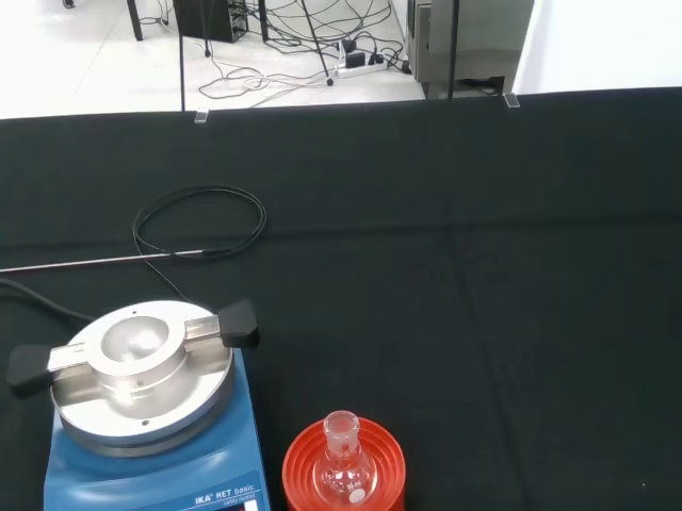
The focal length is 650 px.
Input: Is point (448, 69) nearer to the camera than point (166, 291), or the other way round?
A) point (448, 69)
B) point (166, 291)
Output: B
Input: Measure how far point (448, 69) and point (524, 287) are from each other.
A) 266.1 cm
B) 183.5 cm
C) 559.9 cm
D) 386.0 cm
Output: B
Input: Need depth of point (288, 421) from the camera.
A) 58.9 cm
B) 28.1 cm
C) 40.7 cm
D) 19.4 cm
Output: A
Input: Given point (572, 364) and point (497, 265), return the one farther from the camera.
A) point (572, 364)
B) point (497, 265)
Output: B
